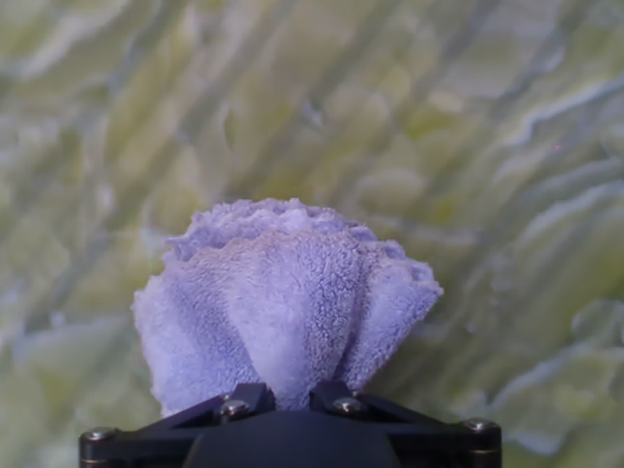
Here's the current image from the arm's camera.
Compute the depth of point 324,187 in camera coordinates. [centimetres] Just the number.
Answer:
30.0
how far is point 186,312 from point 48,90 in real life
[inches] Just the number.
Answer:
5.9
